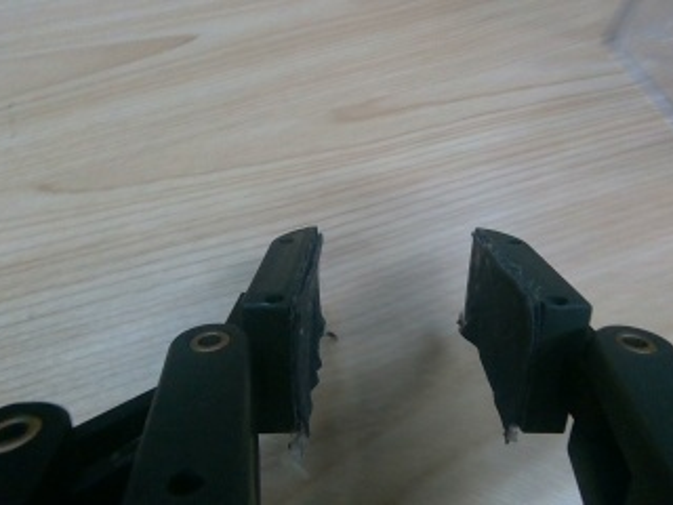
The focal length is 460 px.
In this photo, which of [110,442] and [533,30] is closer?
[110,442]

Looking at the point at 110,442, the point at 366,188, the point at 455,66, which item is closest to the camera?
the point at 110,442

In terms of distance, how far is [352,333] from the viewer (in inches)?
4.58

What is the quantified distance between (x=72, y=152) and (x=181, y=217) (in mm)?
43

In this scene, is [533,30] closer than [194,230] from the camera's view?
No

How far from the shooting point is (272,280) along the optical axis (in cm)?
8.1

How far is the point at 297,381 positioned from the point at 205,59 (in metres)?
0.130

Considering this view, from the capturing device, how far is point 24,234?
0.422 feet

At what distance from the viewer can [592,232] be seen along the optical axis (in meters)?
0.131

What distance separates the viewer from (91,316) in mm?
118

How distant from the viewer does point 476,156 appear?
0.144 metres

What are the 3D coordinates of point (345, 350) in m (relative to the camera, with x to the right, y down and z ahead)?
(0.002, 0.025, 0.115)

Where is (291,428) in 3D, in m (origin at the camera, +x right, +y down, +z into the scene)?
(-0.008, 0.030, 0.077)

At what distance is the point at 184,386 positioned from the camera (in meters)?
0.063

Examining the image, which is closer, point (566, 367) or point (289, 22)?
point (566, 367)

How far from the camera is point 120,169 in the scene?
0.139 meters

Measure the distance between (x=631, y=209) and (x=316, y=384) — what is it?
10.8cm

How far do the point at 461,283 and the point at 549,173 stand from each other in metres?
0.050

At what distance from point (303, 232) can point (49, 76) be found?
0.120 m

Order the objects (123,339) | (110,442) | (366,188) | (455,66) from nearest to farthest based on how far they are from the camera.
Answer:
(110,442) → (123,339) → (366,188) → (455,66)

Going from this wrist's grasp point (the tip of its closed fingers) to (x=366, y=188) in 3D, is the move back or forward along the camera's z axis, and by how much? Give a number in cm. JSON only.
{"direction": "forward", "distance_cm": 2.4}

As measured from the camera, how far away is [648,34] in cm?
15.1

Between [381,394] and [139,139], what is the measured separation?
0.106 meters

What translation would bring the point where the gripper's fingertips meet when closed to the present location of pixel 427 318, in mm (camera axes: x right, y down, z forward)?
(10, 10, 5)

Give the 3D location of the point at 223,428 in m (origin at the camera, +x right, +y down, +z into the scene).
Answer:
(-0.014, 0.021, 0.056)

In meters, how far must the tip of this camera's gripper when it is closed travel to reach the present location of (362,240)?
0.020

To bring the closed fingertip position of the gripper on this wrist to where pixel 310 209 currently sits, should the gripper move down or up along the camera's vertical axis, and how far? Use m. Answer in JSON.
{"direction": "up", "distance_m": 0.020}
